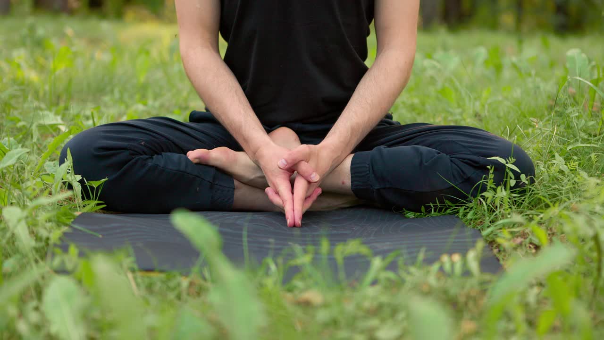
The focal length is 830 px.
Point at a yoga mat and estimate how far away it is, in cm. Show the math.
Position in the image: (280, 239)
Opposite edges: (65, 236), (479, 236)
Span in the image = 479 - 65 = 414 px
Actual span ≈ 59.4 cm
Distance from the camera = focal length × actual span / span in the image = 830 × 59.4 / 414 = 119.1 cm
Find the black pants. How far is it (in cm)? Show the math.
Position in the image: (208, 187)
Opposite edges: (60, 158), (531, 162)
Span in the image = √((531 - 60)² + (162 - 158)²) = 471 px
Actual span ≈ 76.0 cm
Distance from the camera = focal length × actual span / span in the image = 830 × 76.0 / 471 = 133.9 cm
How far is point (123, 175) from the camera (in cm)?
132.3
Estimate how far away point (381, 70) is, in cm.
142.1
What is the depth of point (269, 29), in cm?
142.5
